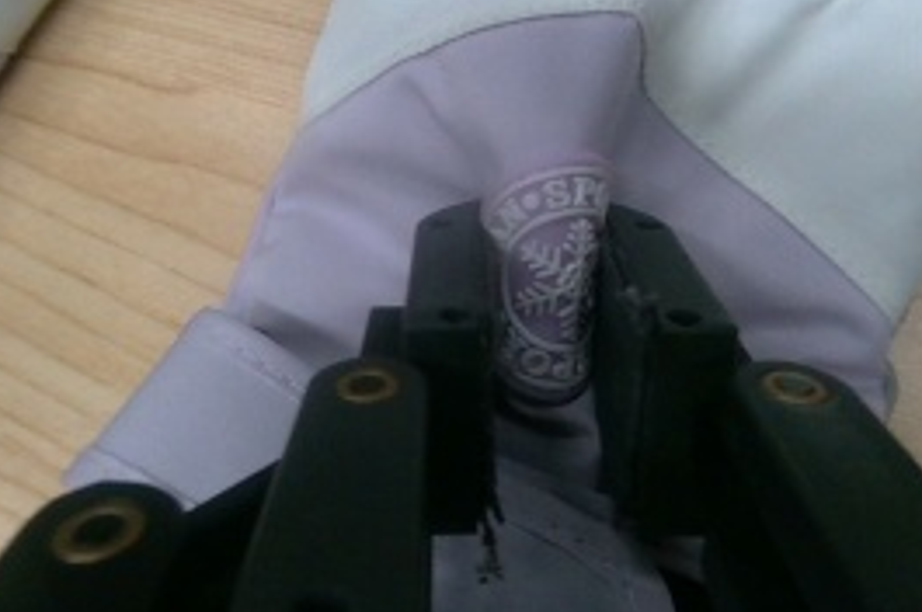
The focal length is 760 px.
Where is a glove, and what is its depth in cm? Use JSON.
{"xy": [676, 19], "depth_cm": 9.9}
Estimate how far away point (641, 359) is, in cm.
7.5
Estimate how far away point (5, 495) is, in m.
0.129
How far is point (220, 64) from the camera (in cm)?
15.7
